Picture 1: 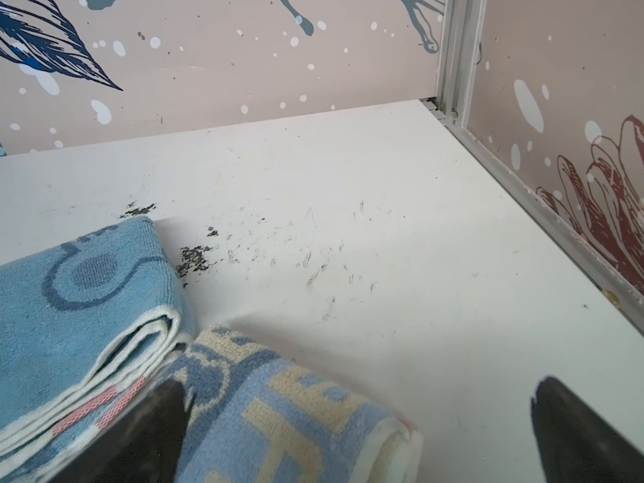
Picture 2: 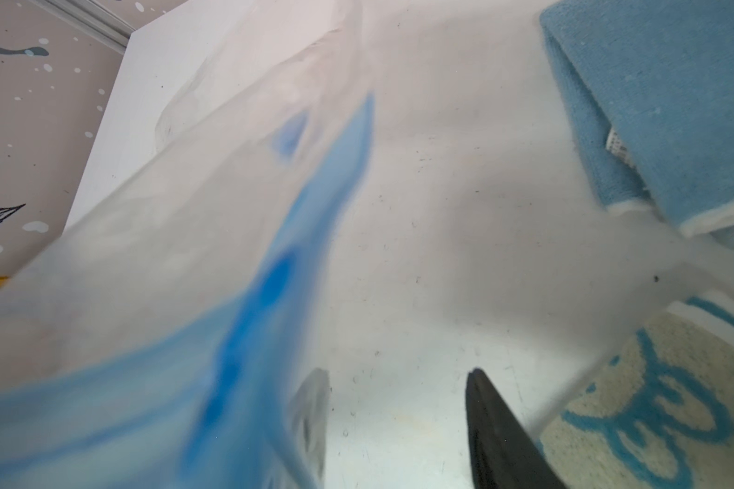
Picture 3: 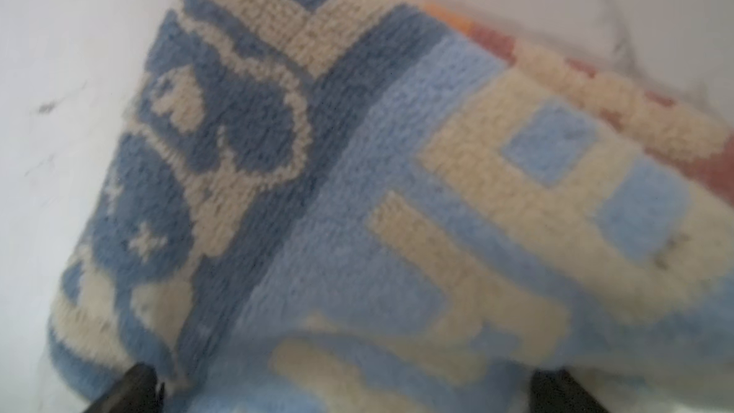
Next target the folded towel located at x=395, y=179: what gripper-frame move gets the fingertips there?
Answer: right by 9 mm, up by 47 mm and forward by 7 mm
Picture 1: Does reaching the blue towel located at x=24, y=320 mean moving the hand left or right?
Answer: left
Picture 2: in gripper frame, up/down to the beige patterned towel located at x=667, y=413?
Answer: down by 25 mm
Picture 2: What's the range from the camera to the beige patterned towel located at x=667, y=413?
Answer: 113 mm
